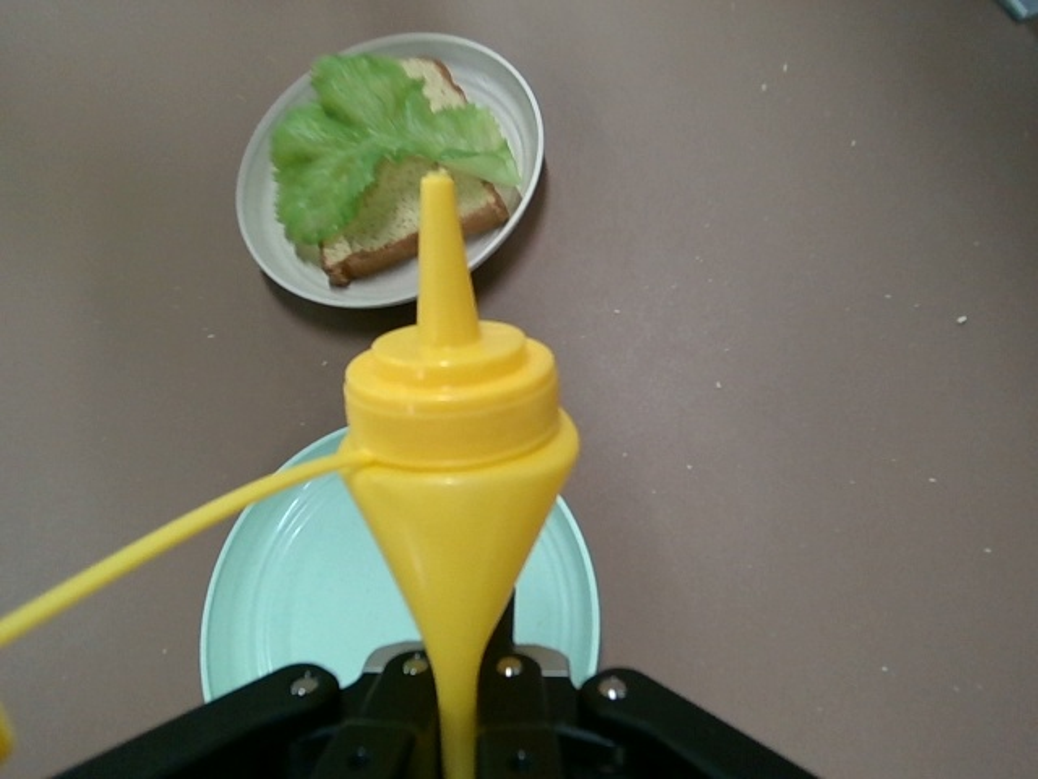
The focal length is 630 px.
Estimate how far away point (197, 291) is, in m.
0.41
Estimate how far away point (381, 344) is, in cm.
11.2
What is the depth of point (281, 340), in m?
0.39
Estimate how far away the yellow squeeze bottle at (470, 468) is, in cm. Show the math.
Physical size ≈ 4.1 cm
Endpoints: (359, 507), (576, 433)
Size in the image = √((576 - 359)² + (507 - 433)²) = 229 px
Depth = focal length × physical size / size in the image = 630 × 4.1 / 229 = 11.3 cm
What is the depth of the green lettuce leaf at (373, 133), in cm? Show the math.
Physical size ≈ 13.3 cm
Endpoints: (274, 163), (471, 105)
Size in the image = √((471 - 274)² + (163 - 105)²) = 205 px
Depth = focal length × physical size / size in the image = 630 × 13.3 / 205 = 40.9 cm
